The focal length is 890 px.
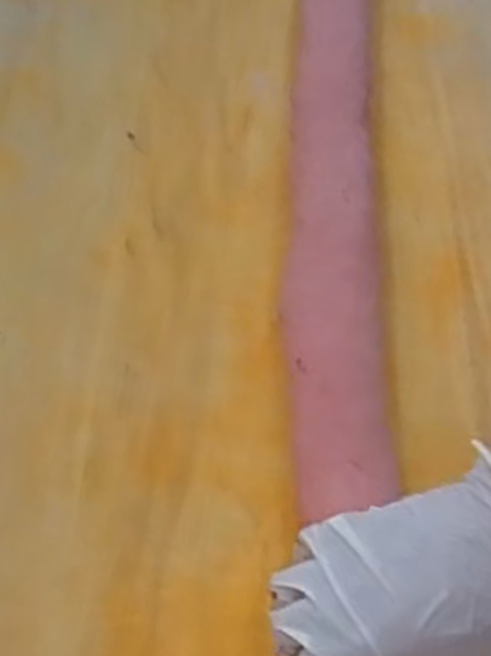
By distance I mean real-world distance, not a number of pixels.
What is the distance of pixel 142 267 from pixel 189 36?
27.7cm

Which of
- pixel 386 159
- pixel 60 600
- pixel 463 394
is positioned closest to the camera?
pixel 60 600

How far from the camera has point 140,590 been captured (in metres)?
0.492

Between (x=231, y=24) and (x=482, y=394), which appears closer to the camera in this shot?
(x=482, y=394)

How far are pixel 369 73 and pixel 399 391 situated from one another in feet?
0.924

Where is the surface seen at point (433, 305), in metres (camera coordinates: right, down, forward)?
(0.123, -0.017, 0.609)

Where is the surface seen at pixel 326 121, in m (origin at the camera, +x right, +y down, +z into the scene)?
(0.061, -0.155, 0.665)

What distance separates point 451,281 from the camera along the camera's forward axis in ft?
2.042

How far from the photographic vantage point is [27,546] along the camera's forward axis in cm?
50.7

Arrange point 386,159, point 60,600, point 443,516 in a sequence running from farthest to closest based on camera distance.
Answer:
point 386,159 → point 60,600 → point 443,516

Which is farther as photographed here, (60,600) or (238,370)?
(238,370)

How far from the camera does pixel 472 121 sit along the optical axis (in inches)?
28.68

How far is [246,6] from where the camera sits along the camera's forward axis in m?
0.800

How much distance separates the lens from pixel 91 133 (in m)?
0.700

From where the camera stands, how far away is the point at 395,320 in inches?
23.47

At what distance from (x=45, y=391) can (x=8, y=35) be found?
1.295 feet

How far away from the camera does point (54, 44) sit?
2.531 feet

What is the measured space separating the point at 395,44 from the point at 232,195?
22.8cm

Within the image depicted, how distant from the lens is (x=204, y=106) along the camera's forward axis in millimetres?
723

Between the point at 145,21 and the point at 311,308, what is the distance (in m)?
0.370

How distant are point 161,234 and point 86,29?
264 millimetres

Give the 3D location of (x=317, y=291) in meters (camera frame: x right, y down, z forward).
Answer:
(0.045, -0.024, 0.573)

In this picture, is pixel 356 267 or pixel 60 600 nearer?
pixel 60 600
